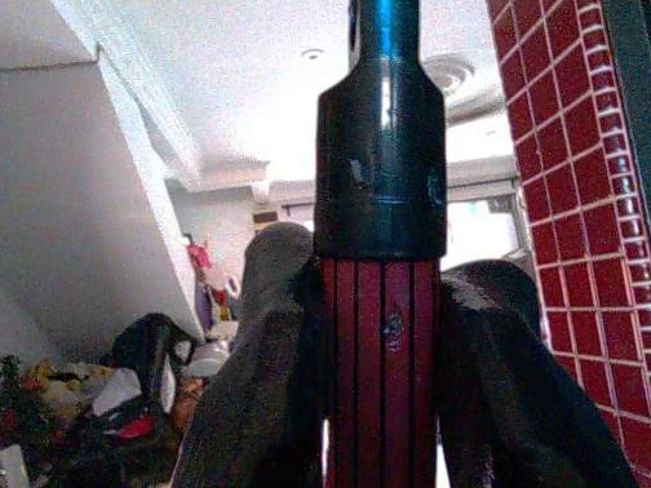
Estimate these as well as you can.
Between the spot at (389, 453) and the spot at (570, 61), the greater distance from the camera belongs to the spot at (570, 61).
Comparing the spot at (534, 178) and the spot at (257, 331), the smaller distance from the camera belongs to the spot at (257, 331).
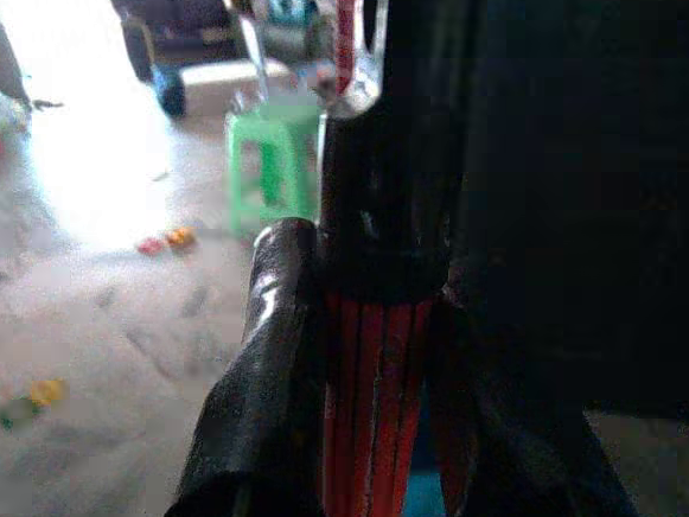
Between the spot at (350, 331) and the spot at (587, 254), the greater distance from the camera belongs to the spot at (587, 254).
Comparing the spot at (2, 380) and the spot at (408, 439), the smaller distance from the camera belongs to the spot at (408, 439).
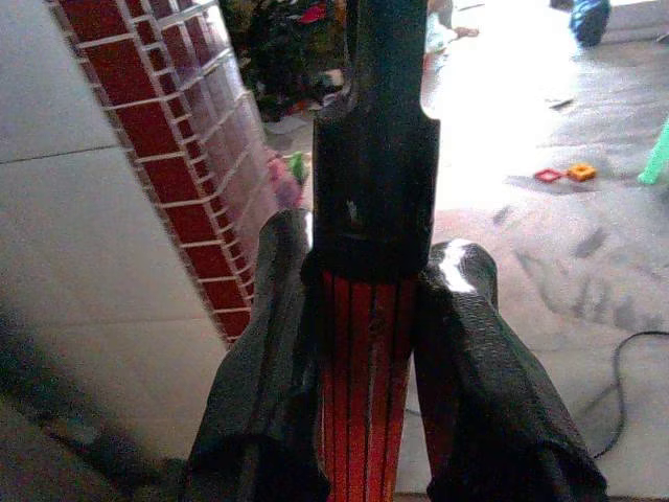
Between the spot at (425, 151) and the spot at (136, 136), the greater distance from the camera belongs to the spot at (136, 136).
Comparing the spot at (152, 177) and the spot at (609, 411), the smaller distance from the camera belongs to the spot at (152, 177).
